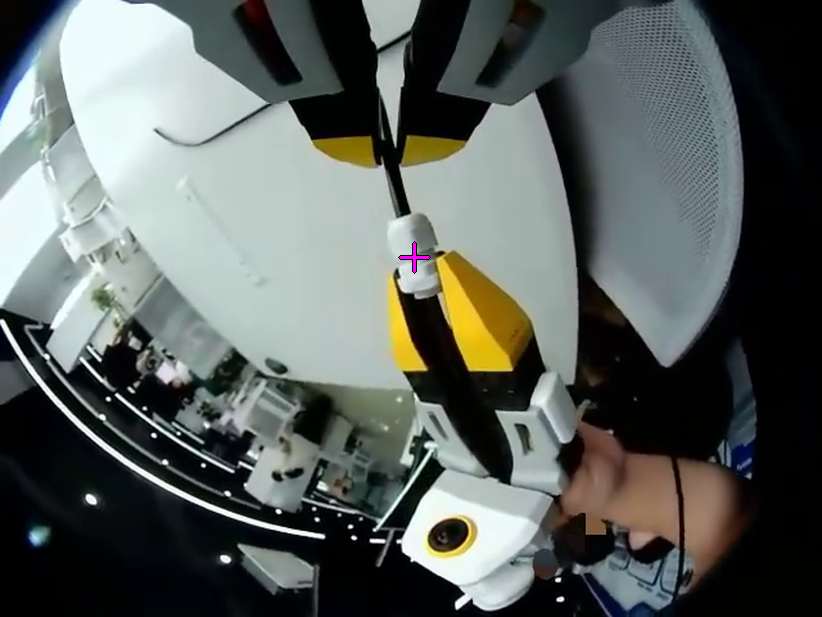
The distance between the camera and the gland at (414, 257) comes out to 104 millimetres.
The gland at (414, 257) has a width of 17 millimetres.
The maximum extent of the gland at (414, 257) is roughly 33 millimetres.
